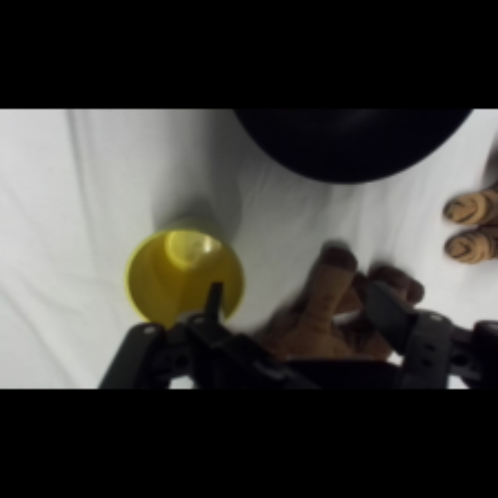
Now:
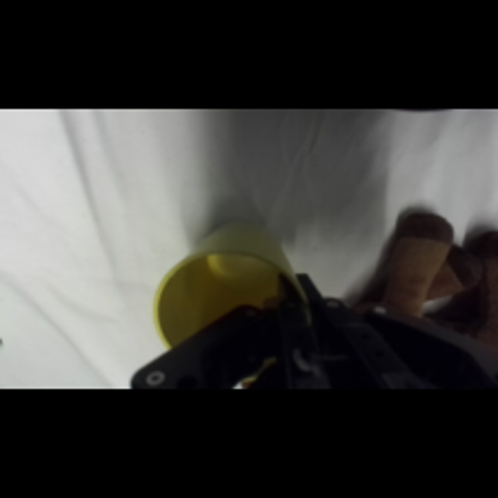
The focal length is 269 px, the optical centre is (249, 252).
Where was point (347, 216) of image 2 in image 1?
[285, 243]
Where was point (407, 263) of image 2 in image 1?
[323, 284]
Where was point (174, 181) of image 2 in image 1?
[148, 197]
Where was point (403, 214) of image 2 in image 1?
[325, 246]
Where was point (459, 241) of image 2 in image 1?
[364, 270]
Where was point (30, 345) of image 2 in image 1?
out of view
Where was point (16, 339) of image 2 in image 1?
out of view
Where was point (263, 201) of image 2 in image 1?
[220, 223]
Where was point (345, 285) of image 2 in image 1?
[279, 297]
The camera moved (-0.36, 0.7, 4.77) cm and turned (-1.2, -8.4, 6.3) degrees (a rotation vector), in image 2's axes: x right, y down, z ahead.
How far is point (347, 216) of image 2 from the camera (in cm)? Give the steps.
In image 1: (285, 243)
Lens distortion: small
Corrected for the turn = (285, 243) rotated by (1.2, 8.4, -6.3) degrees = (325, 231)
Shift in x = 325 - 347 = -22 px
Pixels from centre = 325 - 249 = 76 px
Depth = (focal length · move right - pixels from centre · move ahead) / shift = (269 · (-0.36) - 76 · 4.77) / (-22) = (-96.84 - 362.52) / (-22) = -459.36 / (-22) = 20.9 cm
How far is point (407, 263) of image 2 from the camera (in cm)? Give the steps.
In image 1: (323, 284)
Lens distortion: small
Corrected for the turn = (323, 284) rotated by (1.2, 8.4, -6.3) degrees = (370, 269)
Shift in x = 370 - 407 = -37 px
Pixels from centre = 370 - 249 = 121 px
Depth = (focal length · move right - pixels from centre · move ahead) / shift = (269 · (-0.36) - 121 · 4.77) / (-37) = (-96.84 - 577.17) / (-37) = -674.01 / (-37) = 18.2 cm
